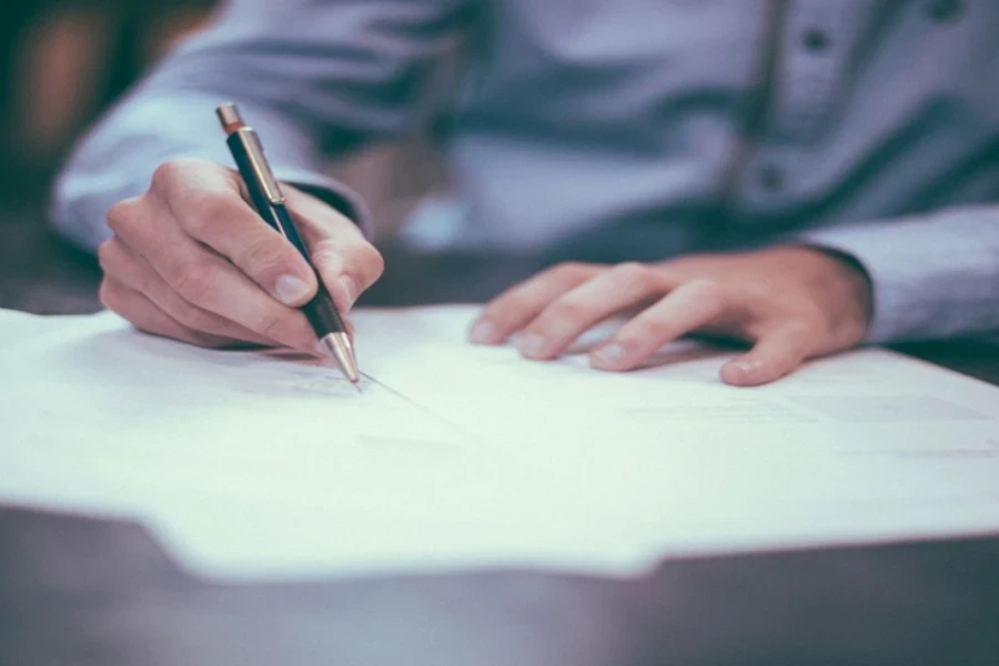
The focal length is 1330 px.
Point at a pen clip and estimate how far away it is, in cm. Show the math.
Pixel: (261, 165)
Opposite edges: (243, 127), (278, 203)
Span in the image = sqrt((278 - 243)^2 + (203 - 127)^2) = 84 px
True span ≈ 3.4 cm
Distance from the camera = focal length * true span / span in the image = 1330 * 3.4 / 84 = 53.8 cm
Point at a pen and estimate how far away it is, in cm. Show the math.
Pixel: (286, 228)
Opposite edges: (224, 106), (355, 383)
Span in the image = sqrt((355 - 224)^2 + (383 - 106)^2) = 306 px
True span ≈ 12.0 cm
Distance from the camera = focal length * true span / span in the image = 1330 * 12.0 / 306 = 52.2 cm
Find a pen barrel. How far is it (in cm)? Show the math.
Pixel: (288, 229)
Opposite edges: (232, 135), (334, 331)
Span in the image = sqrt((334 - 232)^2 + (331 - 135)^2) = 221 px
True span ≈ 8.5 cm
Distance from the camera = focal length * true span / span in the image = 1330 * 8.5 / 221 = 51.2 cm
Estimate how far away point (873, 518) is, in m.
0.393
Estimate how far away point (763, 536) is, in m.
0.380
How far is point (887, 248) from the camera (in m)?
0.631
